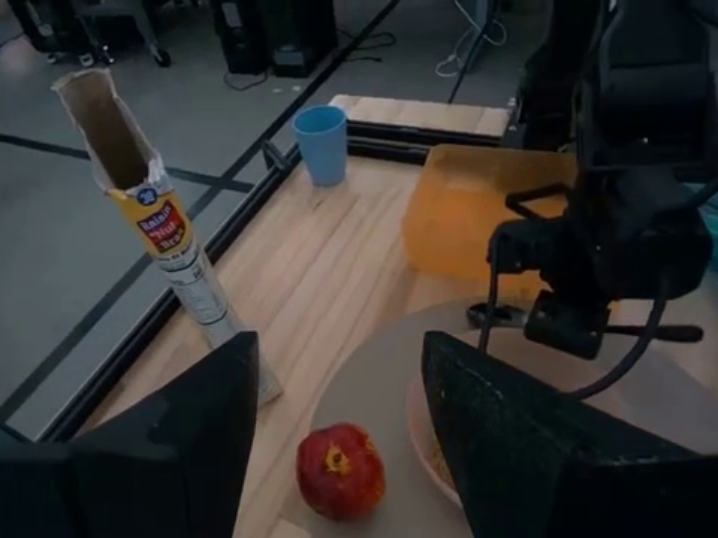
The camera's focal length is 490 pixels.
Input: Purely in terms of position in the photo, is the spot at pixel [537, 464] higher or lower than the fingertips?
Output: lower
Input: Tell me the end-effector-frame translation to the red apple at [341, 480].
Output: 1.8 cm right, 22.1 cm down and 19.8 cm forward
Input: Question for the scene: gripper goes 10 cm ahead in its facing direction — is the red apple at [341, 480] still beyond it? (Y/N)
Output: Y
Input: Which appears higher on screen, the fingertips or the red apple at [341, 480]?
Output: the fingertips
